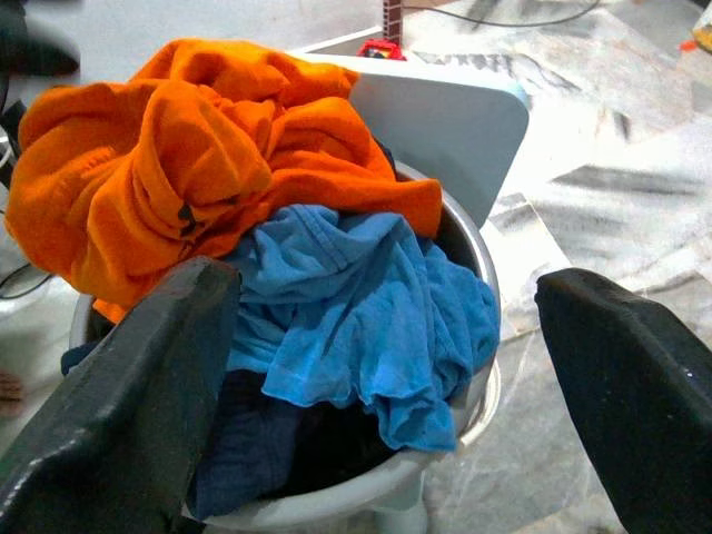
Which of the point at (x=429, y=412) or the point at (x=590, y=294) is the shorter distance from the camera?
point at (x=590, y=294)
Between the point at (x=330, y=50) and the point at (x=172, y=187), how far is it, in inches?
53.2
Pick the nearer of the point at (x=330, y=50) and the point at (x=229, y=241).
point at (x=229, y=241)
